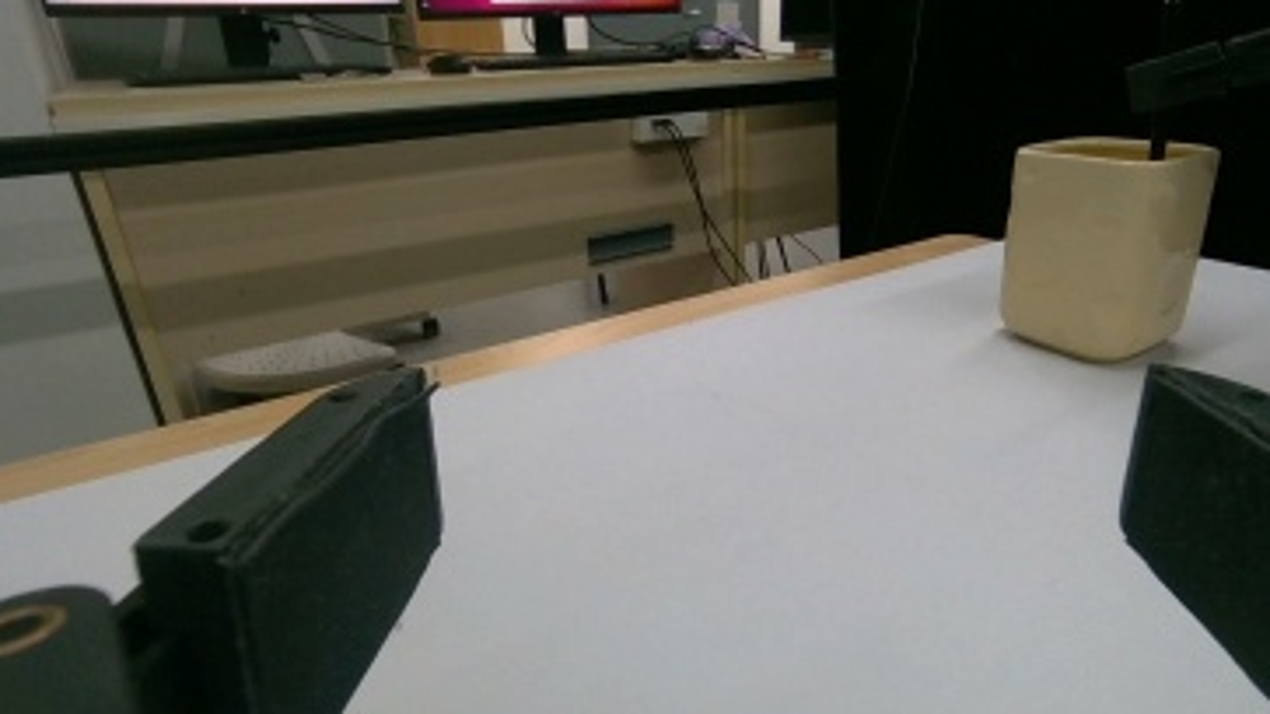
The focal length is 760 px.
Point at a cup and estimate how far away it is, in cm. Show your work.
Position in the image: (1107, 225)
Edges: (1005, 235), (1196, 258)
Size in pixels = sqrt((1196 - 1005)^2 + (258 - 235)^2) = 192 px
Real size: about 9.9 cm
Depth = focal length * real size / size in pixels = 760 * 9.9 / 192 = 39.2 cm
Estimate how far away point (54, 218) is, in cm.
108.5
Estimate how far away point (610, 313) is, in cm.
233.2
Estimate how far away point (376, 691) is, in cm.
21.9
